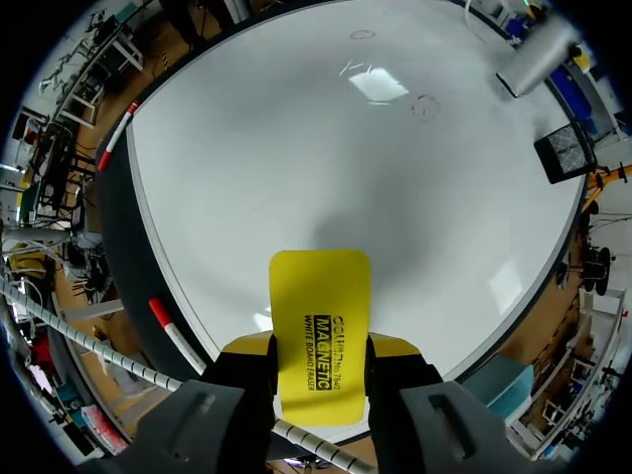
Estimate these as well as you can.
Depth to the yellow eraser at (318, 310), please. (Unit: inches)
3.5 in.
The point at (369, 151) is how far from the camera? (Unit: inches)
7.3 in from the camera.
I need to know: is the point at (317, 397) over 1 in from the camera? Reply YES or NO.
YES
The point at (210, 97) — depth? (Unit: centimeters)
The point at (210, 97) sits about 20.6 cm away.
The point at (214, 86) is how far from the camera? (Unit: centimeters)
I'd say 20.7 cm.
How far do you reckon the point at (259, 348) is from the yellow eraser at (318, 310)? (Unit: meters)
Approximately 0.032 m.
